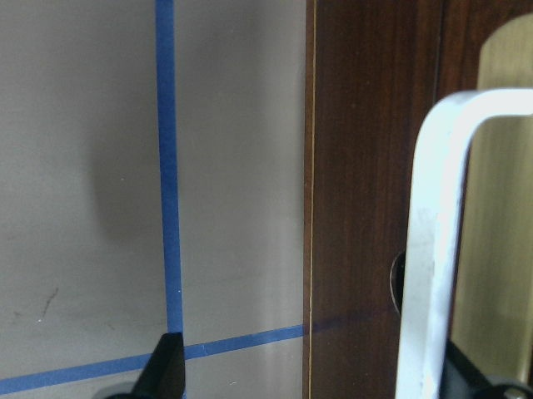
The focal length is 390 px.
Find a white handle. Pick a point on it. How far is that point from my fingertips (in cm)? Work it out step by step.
Where the fingertips would meet: at (298, 339), depth ≈ 16.0 cm
White handle: at (448, 129), depth ≈ 10.6 cm
Forward = object depth − fingertip depth = 10.6 − 16.0 = -5.4 cm
Right of the fingertips ≈ 3.7 cm
Down from the fingertips ≈ -7.7 cm
Total distance = √(forward² + right² + down²) = √((-5.4)² + 3.7² + (-7.7)²) = 10.1 cm
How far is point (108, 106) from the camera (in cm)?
21.7
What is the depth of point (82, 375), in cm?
24.1
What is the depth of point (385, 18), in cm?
18.1
